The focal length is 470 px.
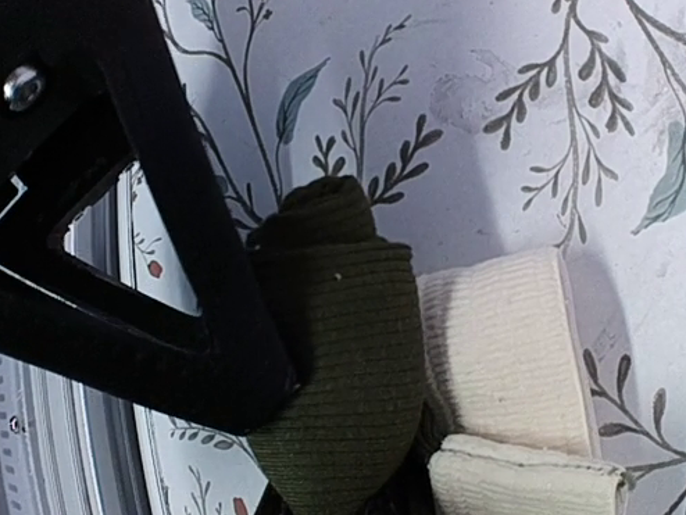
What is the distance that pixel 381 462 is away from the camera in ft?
0.248

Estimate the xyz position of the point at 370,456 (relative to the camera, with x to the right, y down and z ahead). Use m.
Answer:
(0.005, 0.034, 0.075)

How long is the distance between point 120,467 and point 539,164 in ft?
0.656

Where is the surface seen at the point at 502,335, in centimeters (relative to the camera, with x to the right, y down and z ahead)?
(3.0, 1.5, 8.5)

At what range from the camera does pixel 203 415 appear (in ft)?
0.234

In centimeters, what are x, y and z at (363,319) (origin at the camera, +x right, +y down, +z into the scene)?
(0.3, 1.0, 7.8)

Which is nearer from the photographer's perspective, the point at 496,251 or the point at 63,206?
the point at 63,206

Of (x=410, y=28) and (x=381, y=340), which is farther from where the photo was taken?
(x=410, y=28)

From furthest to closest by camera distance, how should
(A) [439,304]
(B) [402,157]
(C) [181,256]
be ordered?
(B) [402,157] → (A) [439,304] → (C) [181,256]

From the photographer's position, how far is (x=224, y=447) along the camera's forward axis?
135 mm

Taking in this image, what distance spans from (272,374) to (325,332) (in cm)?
1.1

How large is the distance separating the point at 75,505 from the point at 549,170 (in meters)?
0.233

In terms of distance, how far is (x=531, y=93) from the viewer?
0.101 meters

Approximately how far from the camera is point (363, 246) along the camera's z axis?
81mm

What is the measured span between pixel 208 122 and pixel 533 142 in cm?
10.8

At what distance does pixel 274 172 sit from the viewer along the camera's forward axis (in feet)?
0.449

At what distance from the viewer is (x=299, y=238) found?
82mm

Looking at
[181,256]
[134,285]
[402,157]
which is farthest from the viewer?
[134,285]

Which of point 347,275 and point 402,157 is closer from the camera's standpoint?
point 347,275

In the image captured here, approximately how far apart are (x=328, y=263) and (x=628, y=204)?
0.065 metres

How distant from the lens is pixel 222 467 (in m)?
0.134

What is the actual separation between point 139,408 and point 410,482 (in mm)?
117

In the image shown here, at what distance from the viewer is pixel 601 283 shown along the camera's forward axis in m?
0.089
